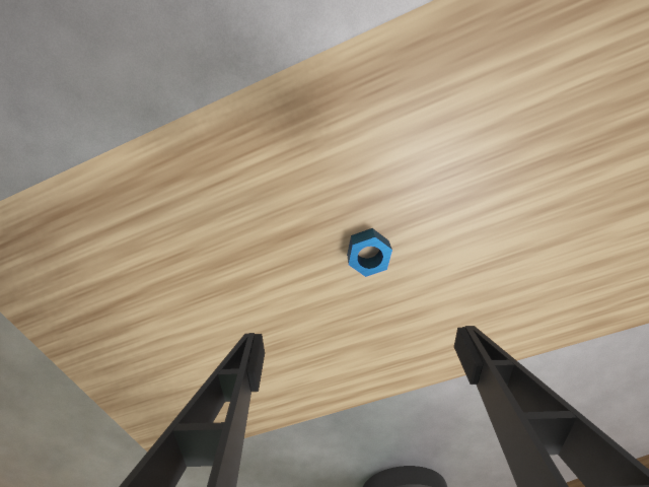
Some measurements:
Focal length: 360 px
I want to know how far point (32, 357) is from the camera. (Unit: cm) 28.6 centimetres
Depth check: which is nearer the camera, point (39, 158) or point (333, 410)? Point (39, 158)
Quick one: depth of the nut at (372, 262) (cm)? 24.2 centimetres
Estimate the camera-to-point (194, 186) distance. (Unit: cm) 22.2 centimetres
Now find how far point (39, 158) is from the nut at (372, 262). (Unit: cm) 21.1 centimetres
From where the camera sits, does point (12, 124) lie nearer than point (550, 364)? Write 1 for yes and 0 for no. 1
